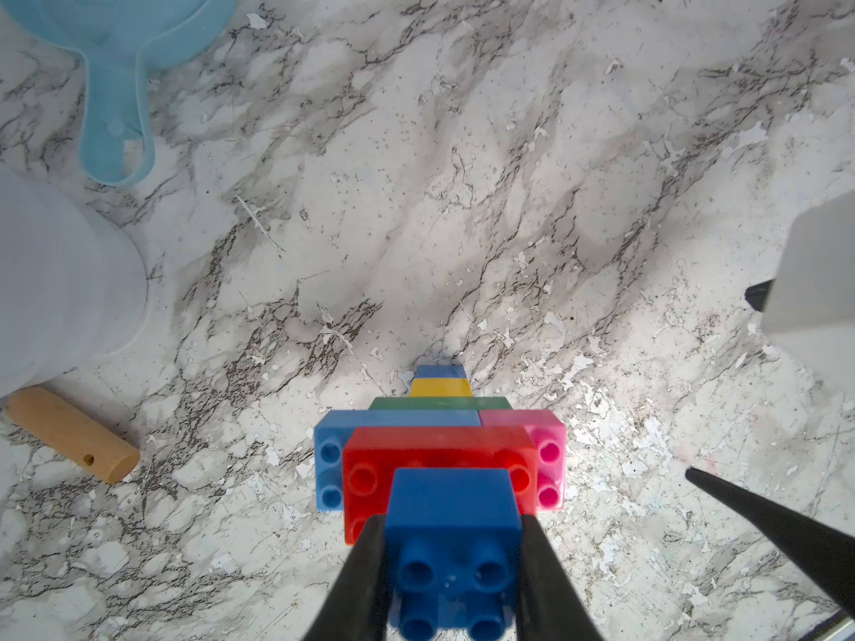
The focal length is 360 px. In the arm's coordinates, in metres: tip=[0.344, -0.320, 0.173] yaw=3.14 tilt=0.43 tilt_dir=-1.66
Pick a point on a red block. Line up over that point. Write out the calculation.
Red block: pixel (380, 450)
Spot straight below the gripper: (443, 530)
Gap right in the picture ≈ -0.017 m
Gap up in the picture ≈ 0.018 m
Picture right, in the arm's axes = (cos(yaw), sin(yaw)) = (cos(3.14), sin(3.14)) = (-1.000, 0.002)
Picture up, in the arm's axes = (-sin(yaw), cos(yaw)) = (-0.002, -1.000)
Move = gap right · picture right + gap up · picture up = -0.017 · (-1.000, 0.002) + 0.018 · (-0.002, -1.000) = (0.017, -0.018) m
New position = tip + move = (0.344, -0.320) + (0.017, -0.018) = (0.361, -0.338) m
Distance to move = √(0.017² + (-0.018)²) = 0.025 m
Lined up before the move (within 0.02 m)? 0.025 ≥ 0.02, so no
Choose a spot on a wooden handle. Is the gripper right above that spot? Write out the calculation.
Wooden handle: pixel (87, 444)
Spot straight below the gripper: (443, 530)
Gap right in the picture ≈ -0.218 m
Gap up in the picture ≈ -0.022 m, after correcting for the viewing angle (in raw pixels, the point is above the landing spot)
Picture right, in the arm's axes = (cos(yaw), sin(yaw)) = (cos(3.14), sin(3.14)) = (-1.000, 0.002)
Picture up, in the arm's axes = (-sin(yaw), cos(yaw)) = (-0.002, -1.000)
Move = gap right · picture right + gap up · picture up = -0.218 · (-1.000, 0.002) + (-0.022) · (-0.002, -1.000) = (0.218, 0.022) m
New position = tip + move = (0.344, -0.320) + (0.218, 0.022) = (0.562, -0.298) m
Distance to move = √(0.218² + 0.022²) = 0.219 m
Lined up (within 0.02 m)? 0.219 ≥ 0.02, so no
